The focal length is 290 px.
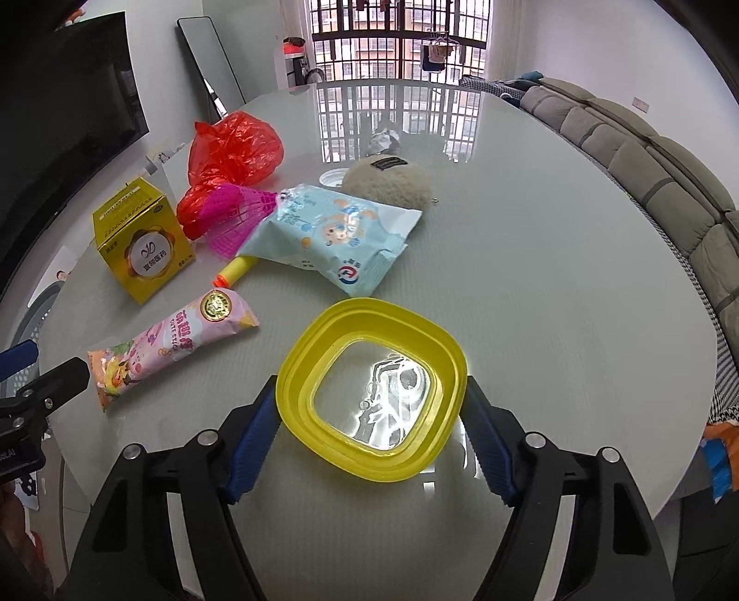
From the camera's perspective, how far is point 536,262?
7.40 inches

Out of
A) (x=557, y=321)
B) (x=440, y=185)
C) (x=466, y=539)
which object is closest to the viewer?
(x=466, y=539)

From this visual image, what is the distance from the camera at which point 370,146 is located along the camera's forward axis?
28.5 cm

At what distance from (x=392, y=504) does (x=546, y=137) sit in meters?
0.646

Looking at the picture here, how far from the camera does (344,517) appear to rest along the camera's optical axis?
0.330 feet

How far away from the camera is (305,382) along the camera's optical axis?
0.116 metres

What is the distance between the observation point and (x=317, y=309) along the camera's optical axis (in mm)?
166

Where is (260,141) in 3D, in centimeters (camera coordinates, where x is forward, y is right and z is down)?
(22.2, -10.6, -16.8)

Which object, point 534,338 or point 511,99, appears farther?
point 511,99

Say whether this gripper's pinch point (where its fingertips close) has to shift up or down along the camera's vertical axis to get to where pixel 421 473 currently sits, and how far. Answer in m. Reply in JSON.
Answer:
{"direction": "down", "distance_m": 0.034}

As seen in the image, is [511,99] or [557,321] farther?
[511,99]

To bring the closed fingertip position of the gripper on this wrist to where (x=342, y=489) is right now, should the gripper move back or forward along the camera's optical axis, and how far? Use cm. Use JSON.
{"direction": "back", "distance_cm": 2.1}

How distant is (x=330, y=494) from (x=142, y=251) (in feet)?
0.645

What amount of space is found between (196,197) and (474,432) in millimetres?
240

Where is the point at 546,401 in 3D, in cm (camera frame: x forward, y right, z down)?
(12.7, 9.5, 4.6)

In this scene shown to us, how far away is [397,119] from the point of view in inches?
15.83

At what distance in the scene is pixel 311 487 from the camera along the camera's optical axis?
0.108 m

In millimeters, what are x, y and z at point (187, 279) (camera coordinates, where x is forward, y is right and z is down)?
(186, -141, -28)

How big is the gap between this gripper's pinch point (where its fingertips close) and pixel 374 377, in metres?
0.012

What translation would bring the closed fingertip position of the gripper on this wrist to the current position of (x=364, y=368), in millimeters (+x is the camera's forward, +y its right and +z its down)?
(14, -4, -10)

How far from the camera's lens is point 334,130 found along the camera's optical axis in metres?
0.368

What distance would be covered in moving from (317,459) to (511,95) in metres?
3.190

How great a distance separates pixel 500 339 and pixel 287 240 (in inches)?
5.41

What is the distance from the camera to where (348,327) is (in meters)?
0.129

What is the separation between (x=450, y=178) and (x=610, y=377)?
23.5 centimetres

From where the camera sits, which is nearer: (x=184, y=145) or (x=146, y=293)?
(x=146, y=293)

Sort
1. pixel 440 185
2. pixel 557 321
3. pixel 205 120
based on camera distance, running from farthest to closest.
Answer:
1. pixel 205 120
2. pixel 440 185
3. pixel 557 321
